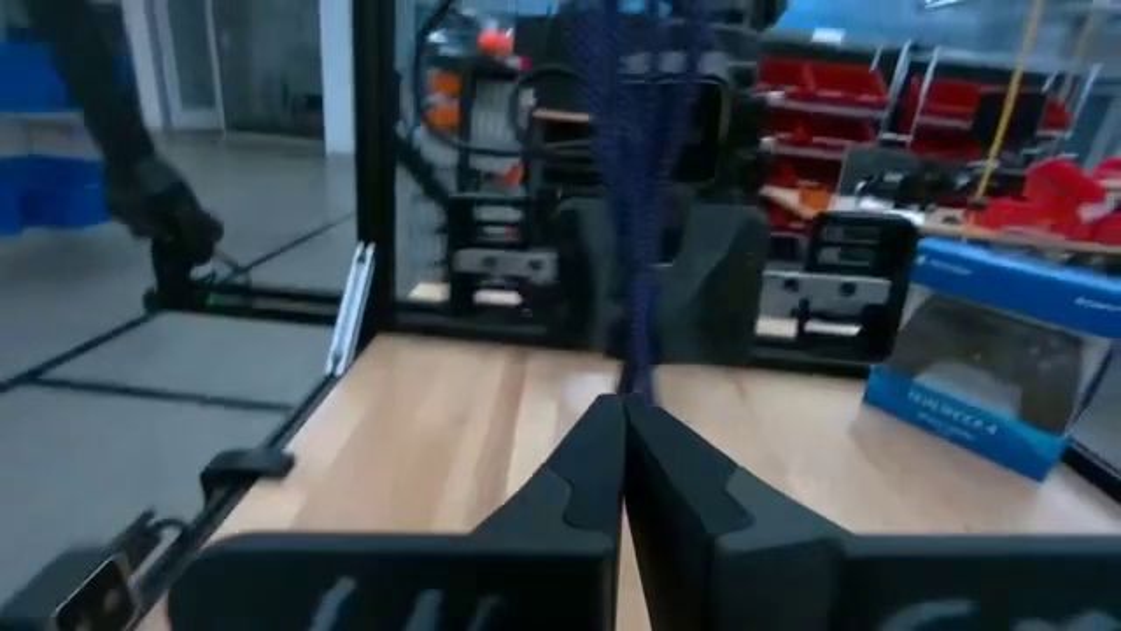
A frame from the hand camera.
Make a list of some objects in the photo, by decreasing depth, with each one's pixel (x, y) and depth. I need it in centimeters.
red plastic bin: [785, 170]; 341.1 cm
red plastic bin: [834, 132]; 340.5 cm
red plastic bin: [929, 142]; 339.0 cm
red plastic bin: [789, 127]; 338.5 cm
red plastic bin: [831, 83]; 334.3 cm
red plastic bin: [790, 76]; 332.6 cm
blue plastic bin: [34, 190]; 263.8 cm
red plastic bin: [1060, 186]; 209.7 cm
red plastic bin: [1008, 212]; 209.4 cm
blue cardboard box: [995, 354]; 51.2 cm

